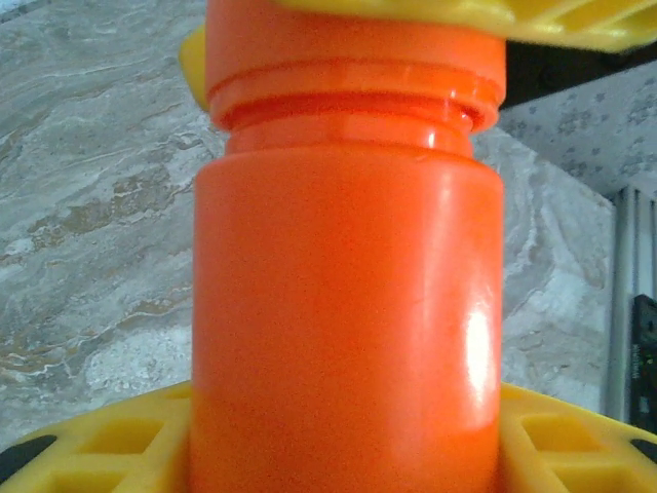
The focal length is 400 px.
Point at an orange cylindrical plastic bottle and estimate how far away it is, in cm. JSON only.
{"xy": [347, 261], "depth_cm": 5.0}
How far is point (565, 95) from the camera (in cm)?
57.5
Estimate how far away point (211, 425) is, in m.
0.056
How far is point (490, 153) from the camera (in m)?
0.546
